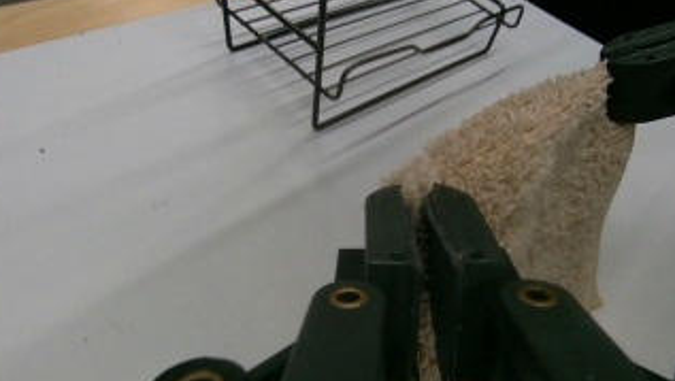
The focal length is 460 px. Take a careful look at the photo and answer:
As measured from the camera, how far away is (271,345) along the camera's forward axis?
0.217 meters

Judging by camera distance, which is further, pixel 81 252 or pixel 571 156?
pixel 81 252

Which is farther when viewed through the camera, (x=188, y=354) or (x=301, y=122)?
(x=301, y=122)

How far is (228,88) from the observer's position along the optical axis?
0.337 metres

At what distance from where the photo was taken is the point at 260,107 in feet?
1.074

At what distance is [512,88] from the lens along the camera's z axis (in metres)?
0.381

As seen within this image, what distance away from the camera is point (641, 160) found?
13.26 inches

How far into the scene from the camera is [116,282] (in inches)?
9.08

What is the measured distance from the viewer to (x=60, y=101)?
30.8 centimetres

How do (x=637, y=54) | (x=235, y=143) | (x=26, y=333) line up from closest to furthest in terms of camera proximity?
(x=637, y=54) < (x=26, y=333) < (x=235, y=143)

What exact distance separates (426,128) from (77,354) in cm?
24.7

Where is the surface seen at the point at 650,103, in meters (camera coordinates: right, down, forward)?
(0.105, -0.029, 0.148)

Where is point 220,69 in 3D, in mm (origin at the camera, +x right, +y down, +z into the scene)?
(-86, -90, 350)

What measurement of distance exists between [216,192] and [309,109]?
9.7cm

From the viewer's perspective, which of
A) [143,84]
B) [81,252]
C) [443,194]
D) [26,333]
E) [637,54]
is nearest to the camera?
[443,194]

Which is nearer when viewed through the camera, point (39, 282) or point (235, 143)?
point (39, 282)

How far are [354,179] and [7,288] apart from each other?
7.30 inches

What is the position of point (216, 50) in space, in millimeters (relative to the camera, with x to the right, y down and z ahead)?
(-92, -108, 363)

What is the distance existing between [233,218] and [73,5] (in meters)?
0.283

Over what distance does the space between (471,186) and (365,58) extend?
28.9 centimetres

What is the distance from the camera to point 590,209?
0.543 ft

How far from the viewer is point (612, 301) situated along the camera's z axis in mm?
252

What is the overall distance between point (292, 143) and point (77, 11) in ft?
0.807
